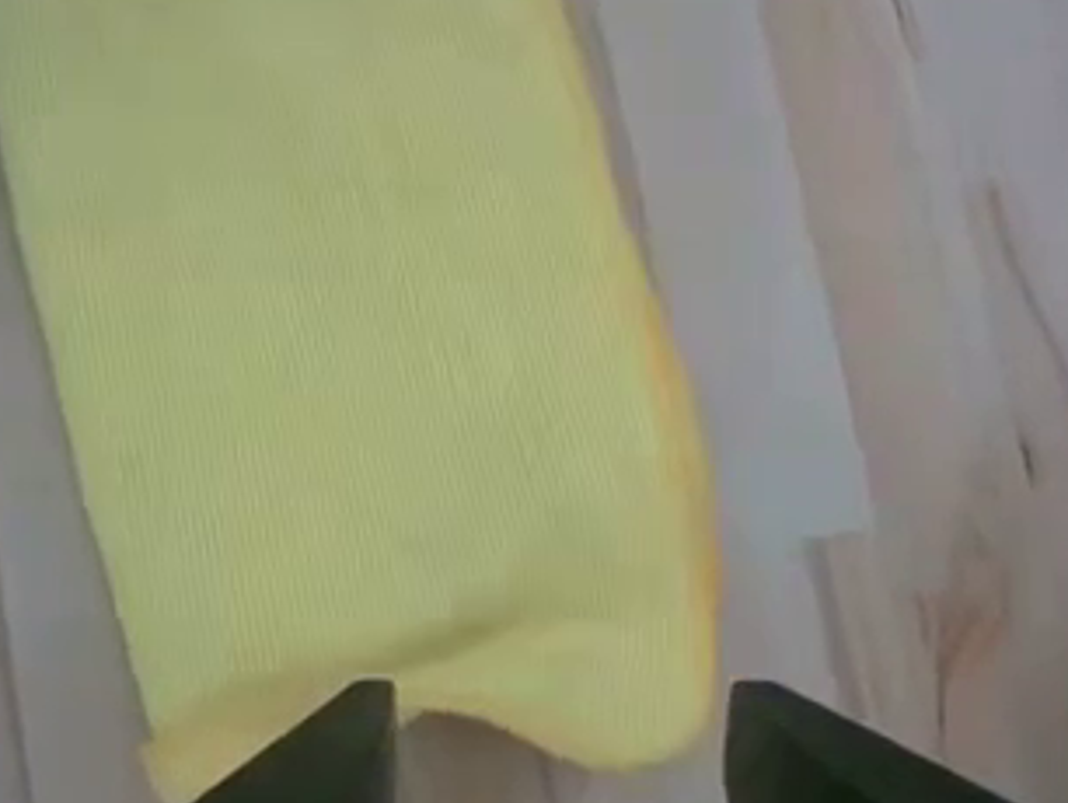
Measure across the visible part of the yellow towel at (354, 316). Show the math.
True size ≈ 14.3 cm
Endpoints: (60, 389), (636, 248)
Apparent size = √((636 - 60)² + (389 - 248)²) = 593 px
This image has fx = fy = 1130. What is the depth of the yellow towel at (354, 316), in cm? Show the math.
Depth = focal length × true size / apparent size = 1130 × 14.3 / 593 = 27.2 cm
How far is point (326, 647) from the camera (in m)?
0.262
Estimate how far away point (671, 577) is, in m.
0.256
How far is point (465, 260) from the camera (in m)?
0.273
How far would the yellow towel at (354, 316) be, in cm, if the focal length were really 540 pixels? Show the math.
Depth = focal length × true size / apparent size = 540 × 14.3 / 593 = 13.0 cm
